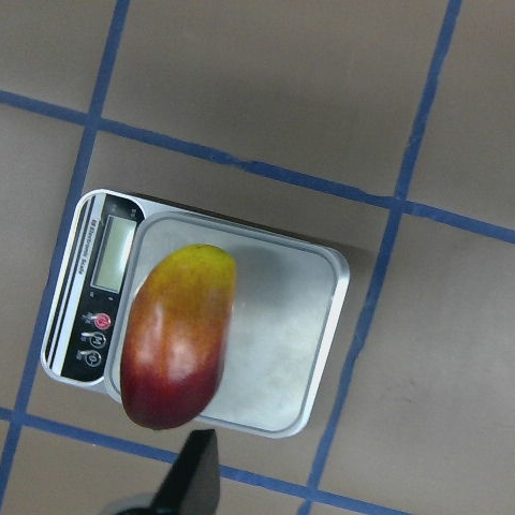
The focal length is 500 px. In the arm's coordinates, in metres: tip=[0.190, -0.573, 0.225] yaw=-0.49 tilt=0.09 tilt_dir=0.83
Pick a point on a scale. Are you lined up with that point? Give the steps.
Scale: pixel (292, 284)
Spot straight below the gripper: (338, 326)
Gap right in the image ≈ -0.034 m
Gap up in the image ≈ 0.035 m
Image right, in the arm's axes = (cos(yaw), sin(yaw)) = (cos(-0.49), sin(-0.49)) = (0.882, -0.471)
Image up, in the arm's axes = (-sin(yaw), cos(yaw)) = (0.471, 0.882)
Move = gap right × image right + gap up × image up = -0.034 × (0.882, -0.471) + 0.035 × (0.471, 0.882) = (-0.014, 0.047) m
Goal = tip + move = (0.190, -0.573) + (-0.014, 0.047) = (0.176, -0.526) m
Distance to move = √((-0.014)² + 0.047²) = 0.049 m
Lined up (within 0.02 m)? 0.049 ≥ 0.02, so no
